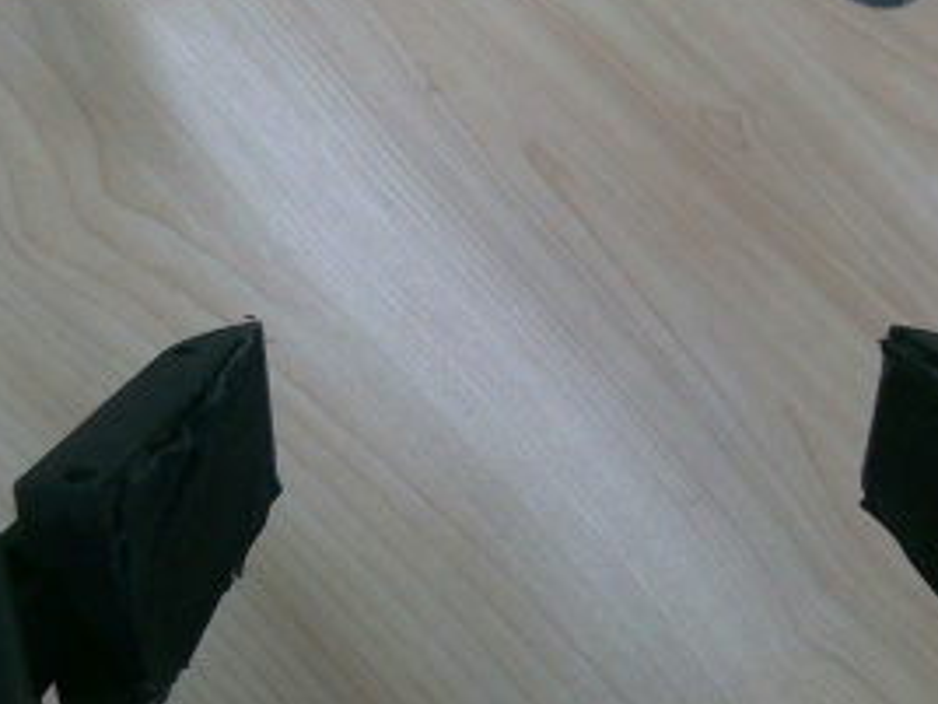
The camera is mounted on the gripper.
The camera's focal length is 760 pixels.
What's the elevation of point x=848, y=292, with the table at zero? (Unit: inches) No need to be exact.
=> About 0 in.
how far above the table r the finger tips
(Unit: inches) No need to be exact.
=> About 5 in.
